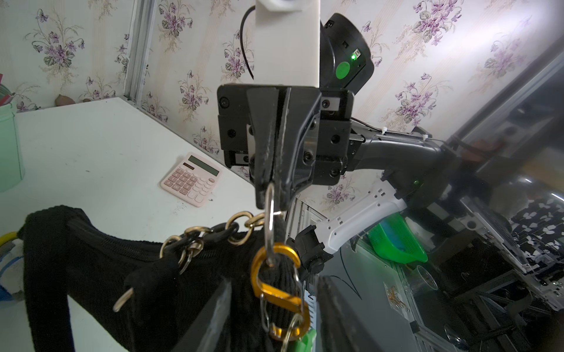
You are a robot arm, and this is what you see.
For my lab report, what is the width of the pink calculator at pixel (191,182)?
From the image, the width of the pink calculator at pixel (191,182) is estimated at 120 mm.
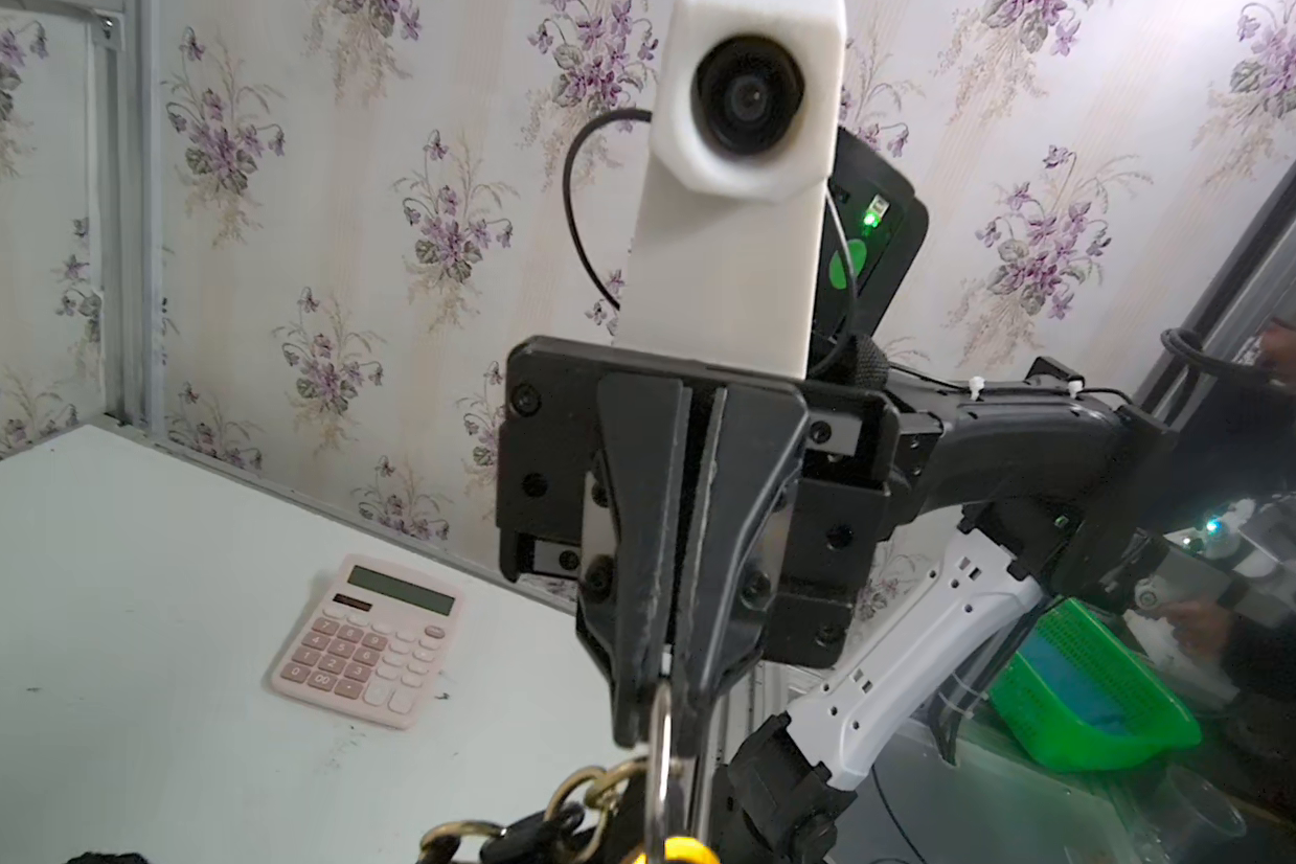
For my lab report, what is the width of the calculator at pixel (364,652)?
From the image, the width of the calculator at pixel (364,652) is estimated at 120 mm.
